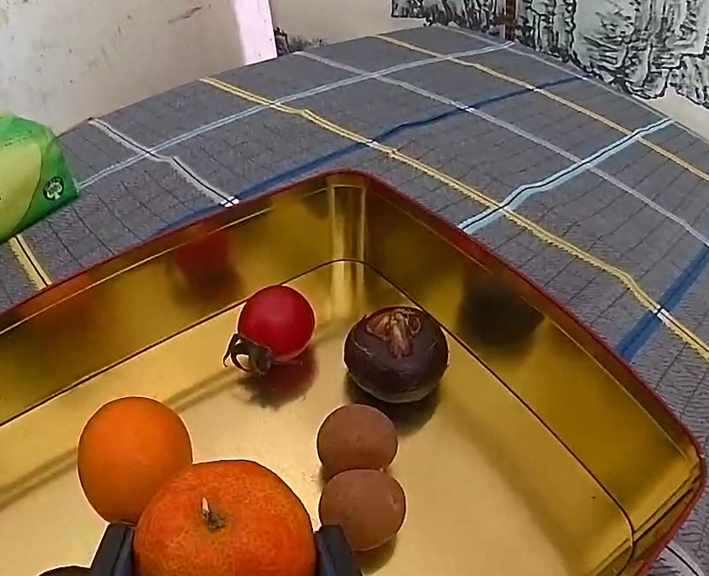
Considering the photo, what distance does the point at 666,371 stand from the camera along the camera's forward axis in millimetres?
209

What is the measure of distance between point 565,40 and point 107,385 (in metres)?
0.670

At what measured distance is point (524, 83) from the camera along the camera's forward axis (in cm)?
47.2

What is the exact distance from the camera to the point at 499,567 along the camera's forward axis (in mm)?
146

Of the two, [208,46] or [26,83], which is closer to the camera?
[26,83]

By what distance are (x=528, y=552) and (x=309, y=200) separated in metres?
0.151

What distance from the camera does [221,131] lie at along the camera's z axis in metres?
0.367

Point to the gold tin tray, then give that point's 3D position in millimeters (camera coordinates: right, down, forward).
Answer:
[664,461], at (95, 43, 134)

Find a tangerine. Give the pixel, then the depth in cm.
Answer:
(225,550), 9.1 cm

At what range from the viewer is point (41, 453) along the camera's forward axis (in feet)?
0.550

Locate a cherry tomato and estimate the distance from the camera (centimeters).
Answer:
(273,324), 18.8 centimeters

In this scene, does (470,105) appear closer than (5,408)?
No

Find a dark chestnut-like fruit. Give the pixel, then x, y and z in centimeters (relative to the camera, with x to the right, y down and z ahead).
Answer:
(395, 352), at (1.4, 2.1, 18.0)

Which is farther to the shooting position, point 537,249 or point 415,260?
point 537,249

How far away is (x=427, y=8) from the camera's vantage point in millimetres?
720

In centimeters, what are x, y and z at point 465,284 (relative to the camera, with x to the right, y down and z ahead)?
(4.0, -0.2, 19.3)

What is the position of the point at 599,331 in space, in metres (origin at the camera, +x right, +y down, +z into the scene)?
(0.112, 0.014, 0.225)

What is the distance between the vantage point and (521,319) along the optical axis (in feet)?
0.576

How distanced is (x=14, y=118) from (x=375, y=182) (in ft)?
0.787

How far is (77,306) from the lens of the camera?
0.565 feet

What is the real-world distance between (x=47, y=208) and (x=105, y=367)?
0.498ft
